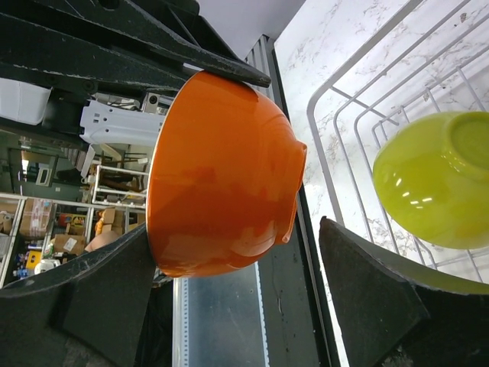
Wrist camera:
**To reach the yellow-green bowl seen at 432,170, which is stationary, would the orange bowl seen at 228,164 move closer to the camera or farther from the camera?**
farther

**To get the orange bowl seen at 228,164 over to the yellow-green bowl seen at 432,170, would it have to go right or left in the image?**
right

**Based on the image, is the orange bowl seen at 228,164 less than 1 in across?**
No.

